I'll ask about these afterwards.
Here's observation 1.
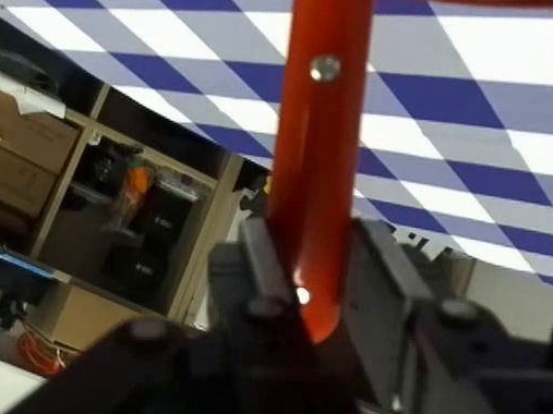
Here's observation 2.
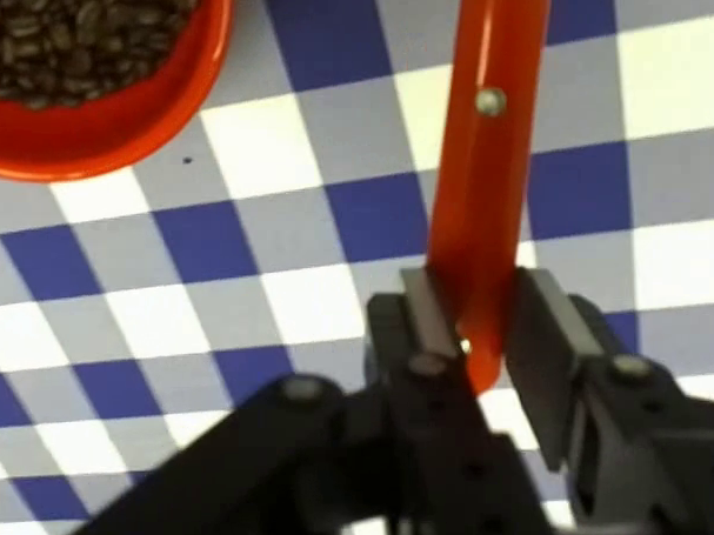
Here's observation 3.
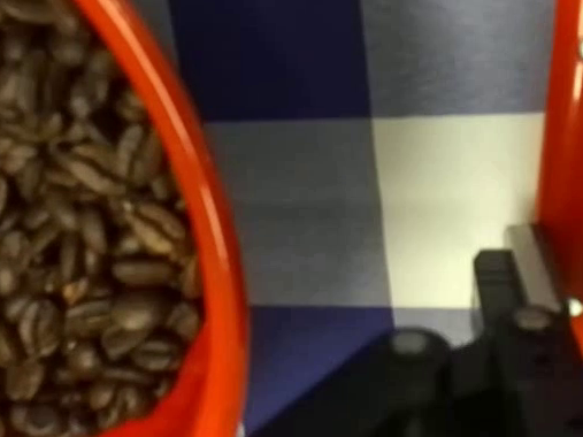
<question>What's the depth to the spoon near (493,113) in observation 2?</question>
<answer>5.9 inches</answer>
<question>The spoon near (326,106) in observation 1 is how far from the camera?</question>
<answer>6.1 inches</answer>
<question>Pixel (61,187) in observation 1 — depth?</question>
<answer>75.7 inches</answer>
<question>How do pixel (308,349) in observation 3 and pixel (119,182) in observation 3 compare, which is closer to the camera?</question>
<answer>Pixel (119,182) in observation 3</answer>
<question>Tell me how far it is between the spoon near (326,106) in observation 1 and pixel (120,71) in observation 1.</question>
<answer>13.0 inches</answer>
